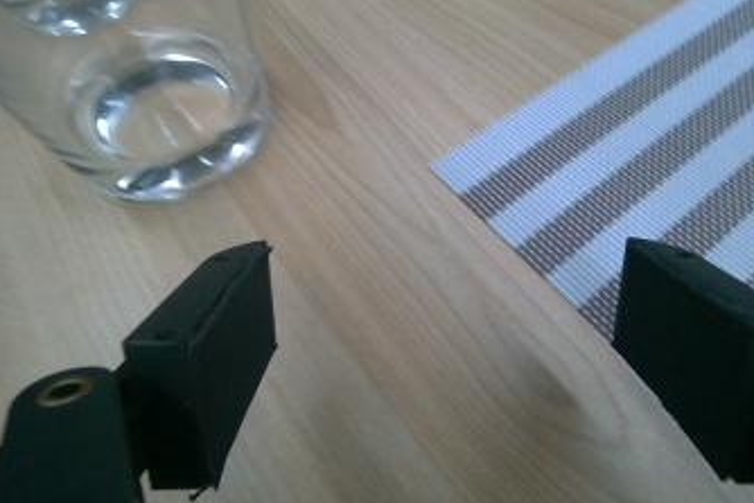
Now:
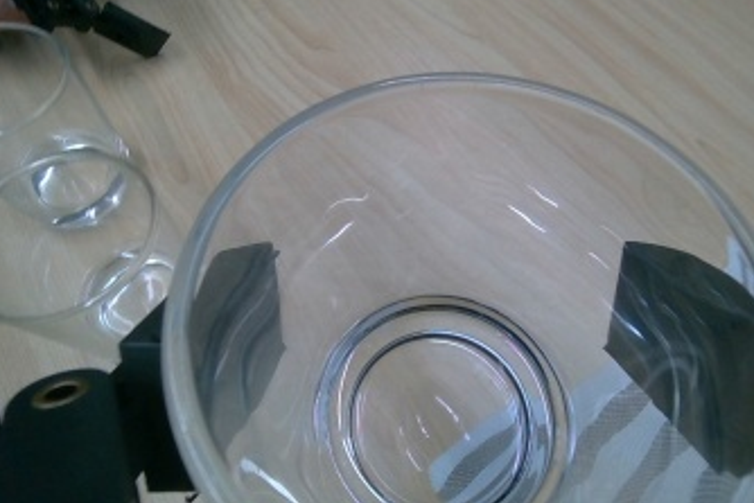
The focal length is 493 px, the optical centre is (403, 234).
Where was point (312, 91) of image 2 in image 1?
out of view
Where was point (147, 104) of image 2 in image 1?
out of view
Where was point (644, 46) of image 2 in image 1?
out of view
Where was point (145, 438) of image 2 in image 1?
on the gripper
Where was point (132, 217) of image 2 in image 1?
out of view
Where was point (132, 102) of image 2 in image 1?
out of view
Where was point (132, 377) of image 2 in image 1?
on the gripper
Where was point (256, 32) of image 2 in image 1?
out of view
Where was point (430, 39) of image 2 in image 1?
out of view
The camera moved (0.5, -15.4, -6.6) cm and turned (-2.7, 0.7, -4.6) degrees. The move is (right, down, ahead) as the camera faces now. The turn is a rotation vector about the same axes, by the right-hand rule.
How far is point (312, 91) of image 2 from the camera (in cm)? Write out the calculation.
Same point in image 1: out of view, so can't triangulate
Depth: about 33.1 cm
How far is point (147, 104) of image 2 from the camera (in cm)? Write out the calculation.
Same point in image 1: out of view, so can't triangulate
Depth: about 32.1 cm
